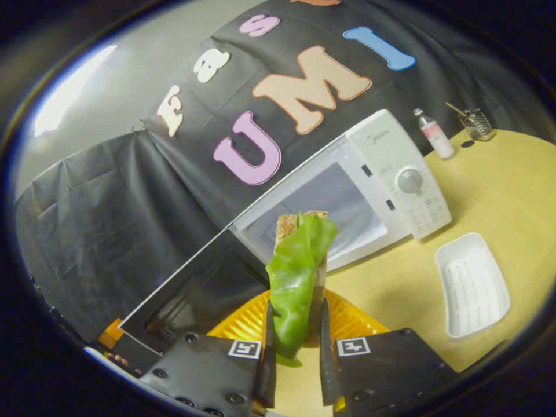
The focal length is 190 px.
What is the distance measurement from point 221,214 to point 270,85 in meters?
0.746

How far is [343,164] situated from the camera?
0.924 feet

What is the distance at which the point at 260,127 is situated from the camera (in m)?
0.671

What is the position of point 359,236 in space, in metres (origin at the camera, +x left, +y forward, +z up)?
(-0.173, 0.365, -0.066)

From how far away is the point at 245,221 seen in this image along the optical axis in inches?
15.99

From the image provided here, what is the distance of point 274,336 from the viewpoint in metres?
0.078

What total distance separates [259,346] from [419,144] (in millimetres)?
735

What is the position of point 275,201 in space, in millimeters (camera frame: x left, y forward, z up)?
(4, 358, 16)

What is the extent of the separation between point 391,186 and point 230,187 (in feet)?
2.451

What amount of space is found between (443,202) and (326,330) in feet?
0.958

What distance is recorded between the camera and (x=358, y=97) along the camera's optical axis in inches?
19.17

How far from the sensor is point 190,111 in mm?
760

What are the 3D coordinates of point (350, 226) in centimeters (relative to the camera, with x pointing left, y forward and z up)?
(-17.7, 43.0, -4.9)

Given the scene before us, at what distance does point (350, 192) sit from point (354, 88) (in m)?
0.431

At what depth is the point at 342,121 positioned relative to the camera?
0.554 metres

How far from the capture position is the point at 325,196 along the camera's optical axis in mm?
637

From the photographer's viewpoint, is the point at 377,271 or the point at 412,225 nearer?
the point at 412,225

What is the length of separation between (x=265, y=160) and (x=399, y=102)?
58.5 centimetres

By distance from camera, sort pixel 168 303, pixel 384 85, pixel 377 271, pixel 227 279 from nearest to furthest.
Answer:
pixel 168 303 → pixel 377 271 → pixel 227 279 → pixel 384 85

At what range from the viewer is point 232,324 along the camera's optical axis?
0.275 ft

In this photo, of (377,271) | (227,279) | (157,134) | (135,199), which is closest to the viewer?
(377,271)

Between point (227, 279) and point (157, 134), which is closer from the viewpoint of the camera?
point (227, 279)

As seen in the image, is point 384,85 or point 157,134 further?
point 157,134
